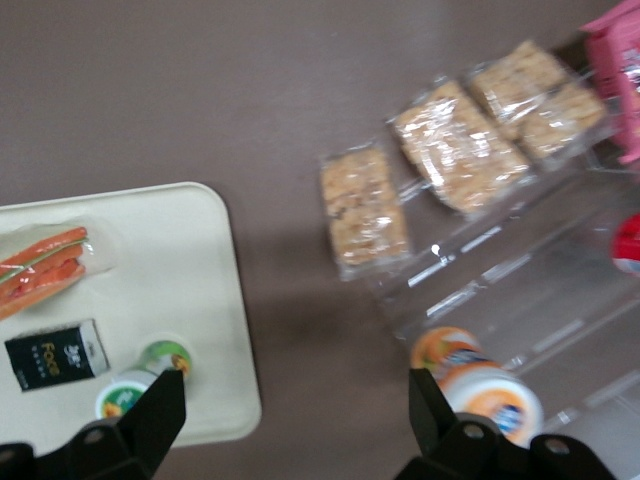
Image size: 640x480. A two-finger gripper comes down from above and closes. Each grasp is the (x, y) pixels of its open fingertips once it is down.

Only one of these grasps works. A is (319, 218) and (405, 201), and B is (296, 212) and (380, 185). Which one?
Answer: A

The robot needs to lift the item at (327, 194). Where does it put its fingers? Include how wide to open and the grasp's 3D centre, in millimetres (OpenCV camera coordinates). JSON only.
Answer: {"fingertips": [[315, 220], [408, 197]], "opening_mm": 86, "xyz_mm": [34, -28, 347]}

